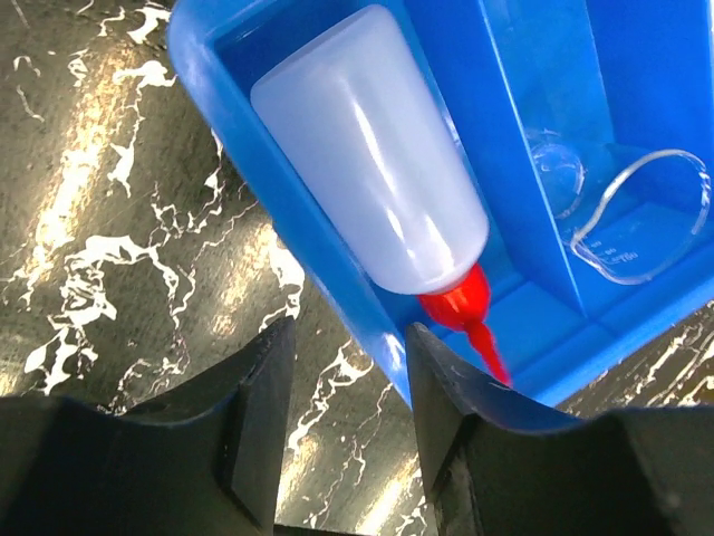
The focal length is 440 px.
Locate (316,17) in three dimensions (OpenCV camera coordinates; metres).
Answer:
(-0.017, -0.105, 0.177)

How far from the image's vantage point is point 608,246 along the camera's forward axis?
0.232 meters

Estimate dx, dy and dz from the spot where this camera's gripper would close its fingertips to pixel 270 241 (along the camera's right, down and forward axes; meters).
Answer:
(-0.042, -0.034, 0.067)

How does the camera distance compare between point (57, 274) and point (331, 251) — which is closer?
point (331, 251)

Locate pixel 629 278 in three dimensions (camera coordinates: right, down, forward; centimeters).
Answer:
(13.2, 0.3, 21.0)

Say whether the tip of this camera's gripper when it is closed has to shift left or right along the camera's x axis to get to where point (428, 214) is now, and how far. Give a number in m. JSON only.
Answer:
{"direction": "right", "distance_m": 0.026}

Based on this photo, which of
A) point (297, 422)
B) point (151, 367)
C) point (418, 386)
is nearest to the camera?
point (418, 386)

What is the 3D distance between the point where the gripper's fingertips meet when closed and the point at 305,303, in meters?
0.090

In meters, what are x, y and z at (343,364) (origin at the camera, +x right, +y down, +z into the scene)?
(-0.009, 0.055, 0.260)

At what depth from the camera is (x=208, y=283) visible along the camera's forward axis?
8.49 inches

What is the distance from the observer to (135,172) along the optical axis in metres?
0.186

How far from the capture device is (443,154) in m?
0.145

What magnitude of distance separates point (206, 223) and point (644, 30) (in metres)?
0.220

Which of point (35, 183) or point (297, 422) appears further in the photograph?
point (297, 422)

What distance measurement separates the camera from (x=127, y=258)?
0.656 ft

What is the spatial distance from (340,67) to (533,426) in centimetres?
10.2

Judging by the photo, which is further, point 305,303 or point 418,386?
point 305,303

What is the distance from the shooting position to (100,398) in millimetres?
224

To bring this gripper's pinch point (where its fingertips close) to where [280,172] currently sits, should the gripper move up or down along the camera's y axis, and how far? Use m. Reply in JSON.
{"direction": "up", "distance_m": 0.048}

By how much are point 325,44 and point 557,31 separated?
0.148m

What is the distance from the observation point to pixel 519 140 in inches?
6.76

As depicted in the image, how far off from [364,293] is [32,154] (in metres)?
0.146

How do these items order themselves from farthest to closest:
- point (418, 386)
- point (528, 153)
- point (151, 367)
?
point (151, 367)
point (528, 153)
point (418, 386)

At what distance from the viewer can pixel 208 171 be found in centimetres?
19.4

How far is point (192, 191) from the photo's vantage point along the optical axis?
0.196 meters

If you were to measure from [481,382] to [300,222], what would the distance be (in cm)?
7.2

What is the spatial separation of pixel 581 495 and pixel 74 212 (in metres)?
0.209
